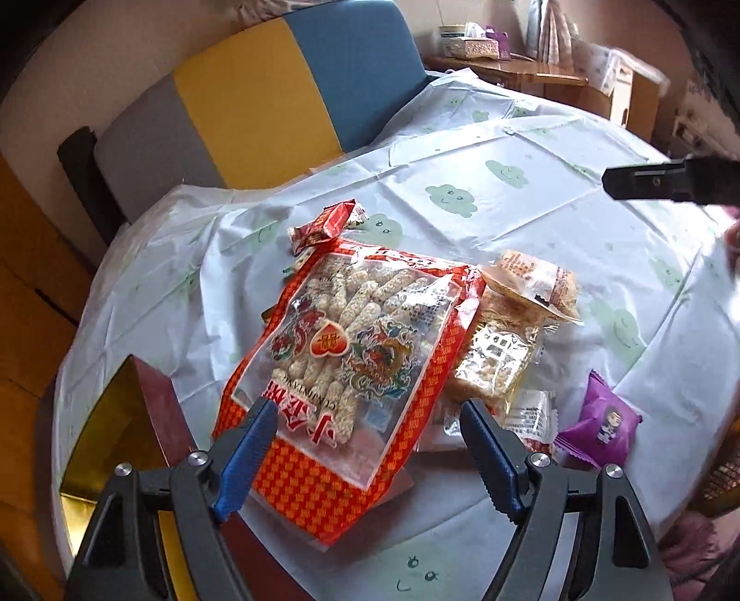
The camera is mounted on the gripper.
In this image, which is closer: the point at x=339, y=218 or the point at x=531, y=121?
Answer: point at x=339, y=218
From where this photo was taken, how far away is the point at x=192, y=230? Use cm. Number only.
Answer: 39.5
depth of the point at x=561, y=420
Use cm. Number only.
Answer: 14.4
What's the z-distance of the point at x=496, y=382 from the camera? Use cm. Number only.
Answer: 14.2
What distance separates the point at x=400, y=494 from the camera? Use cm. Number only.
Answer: 14.6
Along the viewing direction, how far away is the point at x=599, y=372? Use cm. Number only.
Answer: 15.0
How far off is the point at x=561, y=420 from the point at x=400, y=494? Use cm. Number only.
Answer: 11.2
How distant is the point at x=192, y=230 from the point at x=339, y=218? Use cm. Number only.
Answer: 31.6
